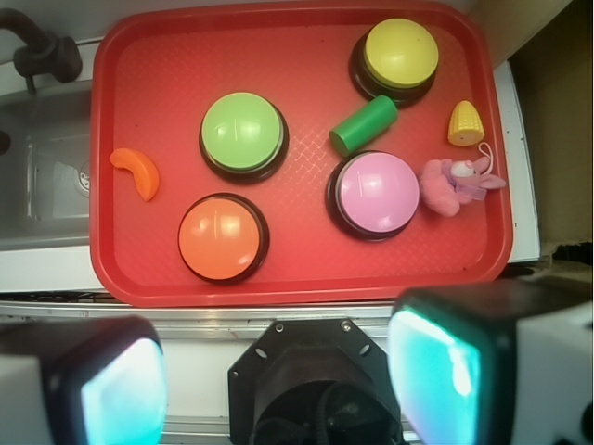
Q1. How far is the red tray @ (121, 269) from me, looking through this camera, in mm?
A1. The z-distance from the camera to the red tray @ (121, 269) is 298 millimetres.

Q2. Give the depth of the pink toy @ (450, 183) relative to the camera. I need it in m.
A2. The z-distance from the camera to the pink toy @ (450, 183) is 0.279 metres.

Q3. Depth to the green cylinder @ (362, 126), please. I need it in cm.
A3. The green cylinder @ (362, 126) has a depth from the camera of 28.1 centimetres.

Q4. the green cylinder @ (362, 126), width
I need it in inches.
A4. The width across the green cylinder @ (362, 126) works out to 1.2 inches.

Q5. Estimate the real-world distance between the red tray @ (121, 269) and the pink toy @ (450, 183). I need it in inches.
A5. In the real scene, the red tray @ (121, 269) and the pink toy @ (450, 183) are separated by 12.9 inches, point to point.

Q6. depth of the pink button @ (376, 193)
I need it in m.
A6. Relative to the camera, the pink button @ (376, 193) sits at a depth of 0.270 metres.

